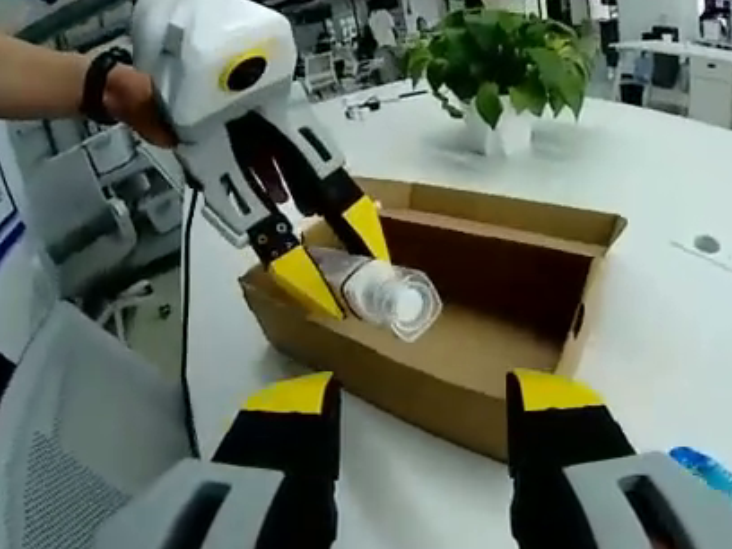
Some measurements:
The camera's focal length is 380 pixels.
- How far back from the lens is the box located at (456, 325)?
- 14 inches.
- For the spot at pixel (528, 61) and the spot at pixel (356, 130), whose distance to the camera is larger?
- The spot at pixel (356, 130).
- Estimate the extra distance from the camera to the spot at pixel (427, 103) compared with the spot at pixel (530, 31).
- 27 inches.
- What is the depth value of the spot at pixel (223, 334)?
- 17 inches.
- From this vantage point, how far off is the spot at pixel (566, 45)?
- 20 inches.
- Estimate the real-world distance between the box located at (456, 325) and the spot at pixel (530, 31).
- 21 inches.
